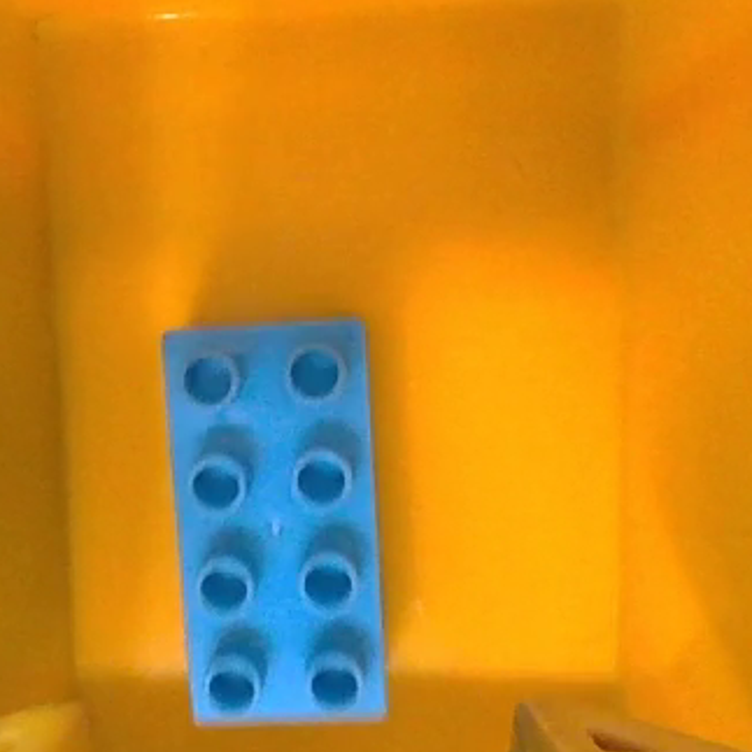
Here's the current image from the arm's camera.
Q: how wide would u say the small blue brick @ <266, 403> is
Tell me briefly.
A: It's about 30 mm across.
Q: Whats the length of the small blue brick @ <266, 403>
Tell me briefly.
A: Estimated 60 mm.
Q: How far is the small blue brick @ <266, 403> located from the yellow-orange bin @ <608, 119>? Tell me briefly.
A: About 72 mm, straight-line.
